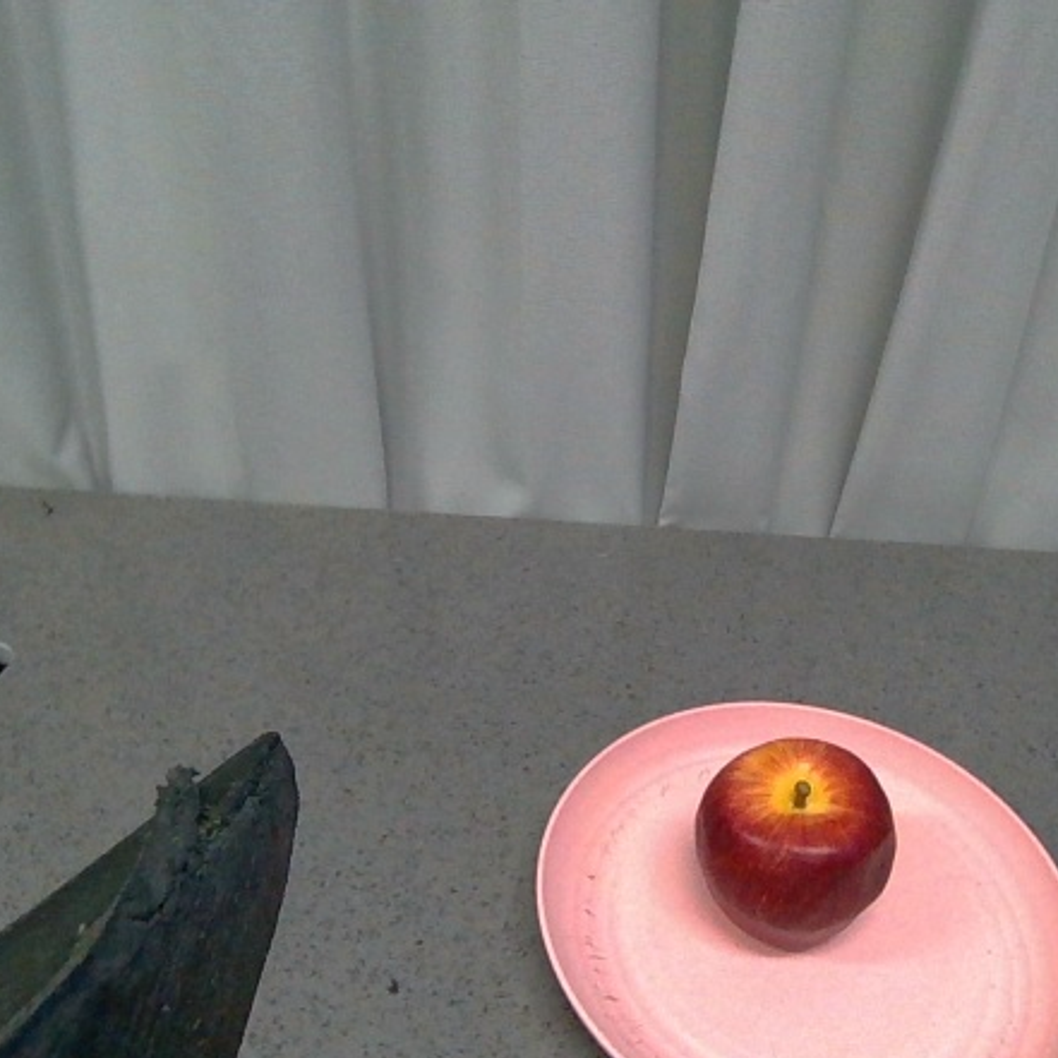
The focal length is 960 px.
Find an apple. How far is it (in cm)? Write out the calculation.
Pixel: (792, 826)
Edges: (739, 754), (851, 921)
Apparent size = √((851 − 739)² + (921 − 754)²) = 201 px
True size ≈ 7.8 cm
Depth = focal length × true size ÷ apparent size = 960 × 7.8 ÷ 201 = 37.3 cm
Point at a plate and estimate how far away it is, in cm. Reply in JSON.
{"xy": [920, 1032], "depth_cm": 37.1}
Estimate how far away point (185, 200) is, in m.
0.591
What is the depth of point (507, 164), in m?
0.571
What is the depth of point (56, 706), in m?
0.518
